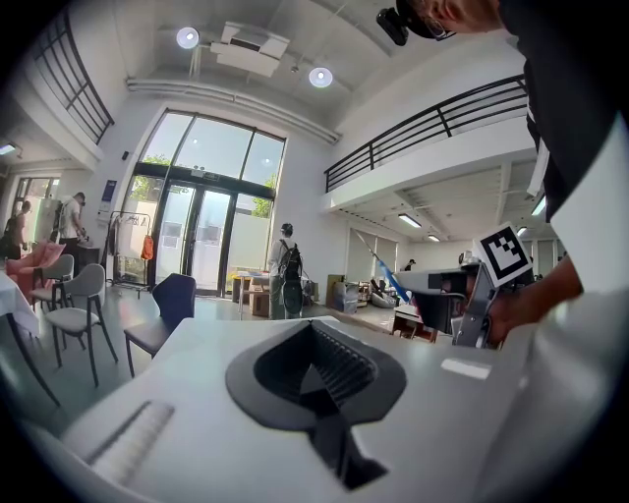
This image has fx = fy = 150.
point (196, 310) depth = 6.8 ft
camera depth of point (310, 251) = 13.0 ft
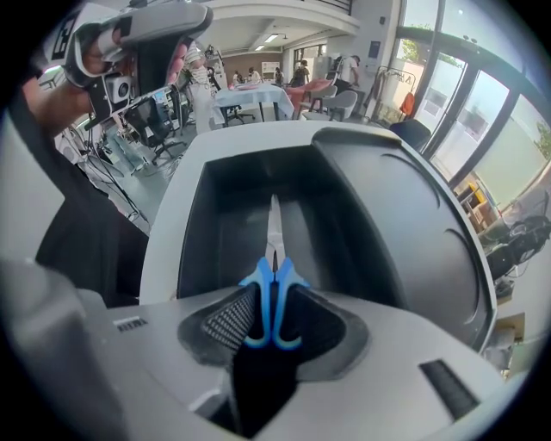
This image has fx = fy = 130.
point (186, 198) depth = 0.6 ft
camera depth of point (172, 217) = 0.5 ft
